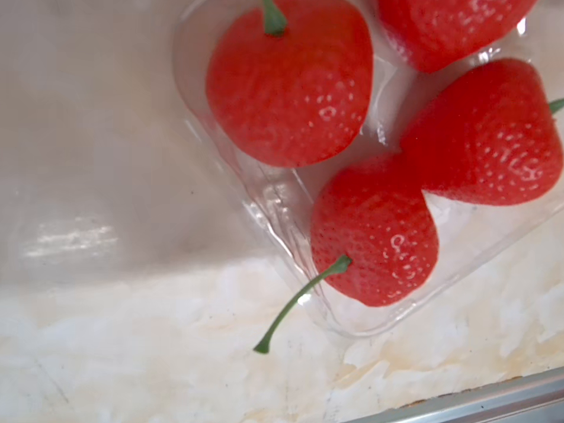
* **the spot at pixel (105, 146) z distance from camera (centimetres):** 11.2
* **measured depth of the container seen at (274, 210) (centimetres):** 13.0
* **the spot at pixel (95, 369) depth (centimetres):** 13.7
